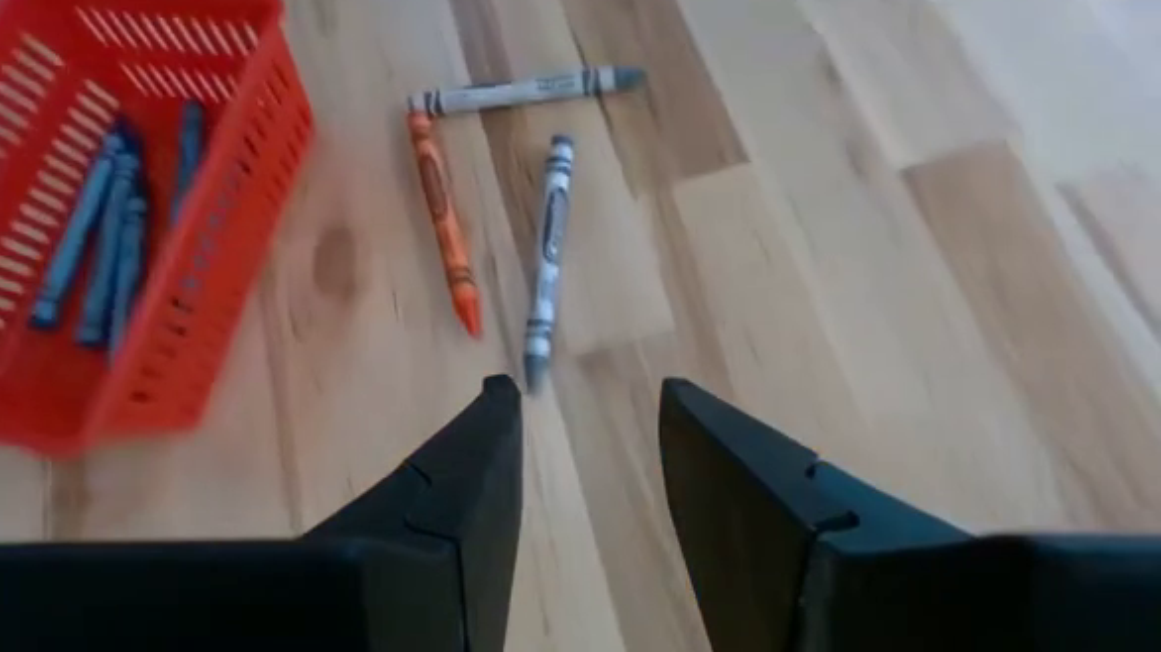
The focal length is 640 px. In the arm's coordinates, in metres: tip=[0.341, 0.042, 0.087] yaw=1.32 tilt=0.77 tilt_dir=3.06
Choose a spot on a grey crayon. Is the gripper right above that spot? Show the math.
Grey crayon: pixel (545, 254)
Spot straight below the gripper: (624, 474)
Error right in the picture ≈ -0.023 m
Error up in the picture ≈ 0.071 m
Picture right, in the arm's axes = (cos(yaw), sin(yaw)) = (cos(1.32), sin(1.32)) = (0.248, 0.969)
Picture up, in the arm's axes = (-sin(yaw), cos(yaw)) = (-0.969, 0.248)
Move = error right × picture right + error up × picture up = -0.023 × (0.248, 0.969) + 0.071 × (-0.969, 0.248) = (-0.075, -0.005) m
New position = tip + move = (0.341, 0.042) + (-0.075, -0.005) = (0.266, 0.037) m
Distance to move = √((-0.075)² + (-0.005)²) = 0.075 m
Lined up (within 0.02 m)? 0.075 ≥ 0.02, so no
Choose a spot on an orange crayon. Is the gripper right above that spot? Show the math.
Orange crayon: pixel (442, 220)
Spot straight below the gripper: (624, 474)
Error right in the picture ≈ -0.059 m
Error up in the picture ≈ 0.086 m
Picture right, in the arm's axes = (cos(yaw), sin(yaw)) = (cos(1.32), sin(1.32)) = (0.248, 0.969)
Picture up, in the arm's axes = (-sin(yaw), cos(yaw)) = (-0.969, 0.248)
Move = error right × picture right + error up × picture up = -0.059 × (0.248, 0.969) + 0.086 × (-0.969, 0.248) = (-0.098, -0.036) m
New position = tip + move = (0.341, 0.042) + (-0.098, -0.036) = (0.243, 0.006) m
Distance to move = √((-0.098)² + (-0.036)²) = 0.104 m
Lined up (within 0.02 m)? 0.104 ≥ 0.02, so no
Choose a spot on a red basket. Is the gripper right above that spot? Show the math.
Red basket: pixel (211, 316)
Spot straight below the gripper: (624, 474)
Error right in the picture ≈ -0.132 m
Error up in the picture ≈ 0.049 m
Picture right, in the arm's axes = (cos(yaw), sin(yaw)) = (cos(1.32), sin(1.32)) = (0.248, 0.969)
Picture up, in the arm's axes = (-sin(yaw), cos(yaw)) = (-0.969, 0.248)
Move = error right × picture right + error up × picture up = -0.132 × (0.248, 0.969) + 0.049 × (-0.969, 0.248) = (-0.080, -0.116) m
New position = tip + move = (0.341, 0.042) + (-0.080, -0.116) = (0.261, -0.074) m
Distance to move = √((-0.080)² + (-0.116)²) = 0.141 m
Lined up (within 0.02 m)? 0.141 ≥ 0.02, so no
